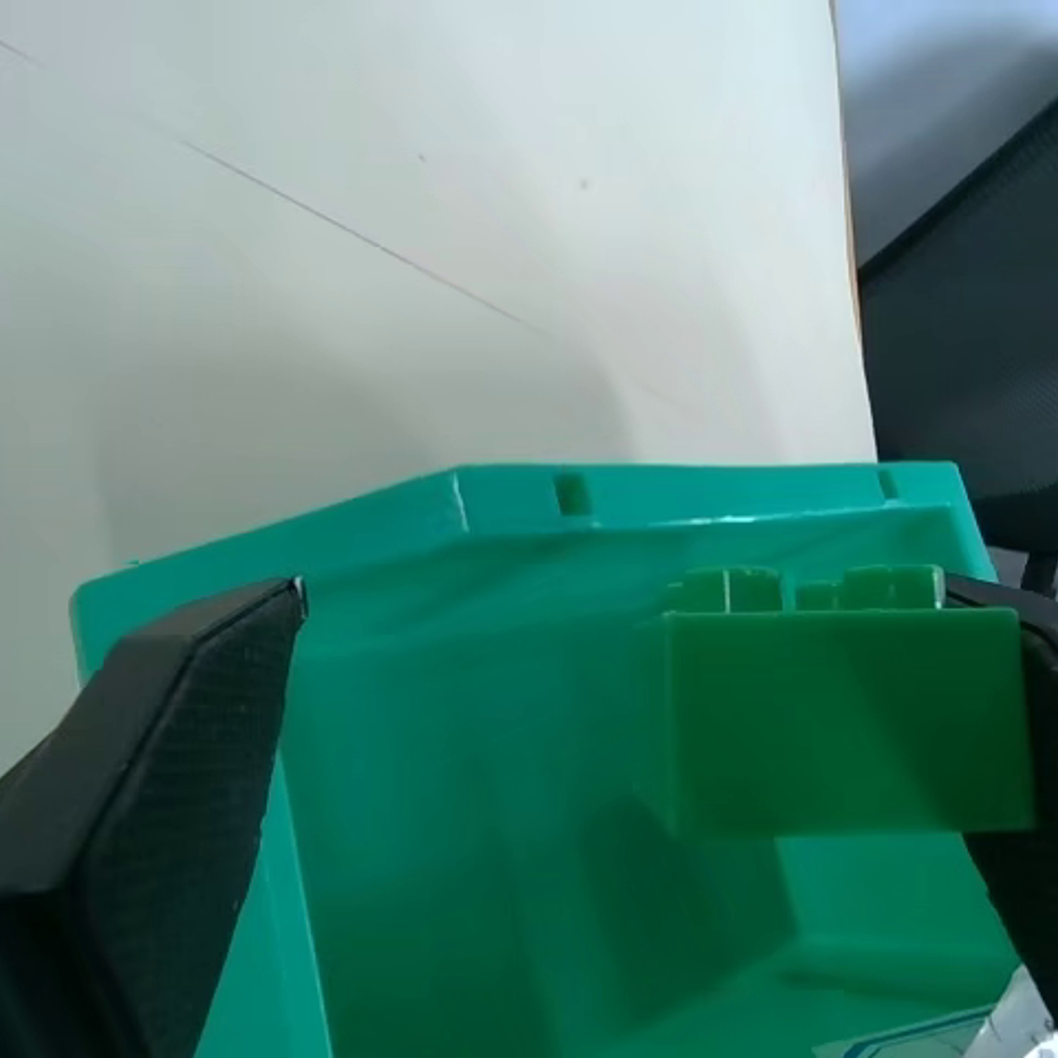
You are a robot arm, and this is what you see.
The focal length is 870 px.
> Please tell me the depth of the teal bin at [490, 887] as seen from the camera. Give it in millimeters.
190 mm.
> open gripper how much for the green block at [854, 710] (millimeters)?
33 mm.
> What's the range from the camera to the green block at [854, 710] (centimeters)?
7.9 cm.
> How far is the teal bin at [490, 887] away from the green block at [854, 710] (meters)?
0.134 m.
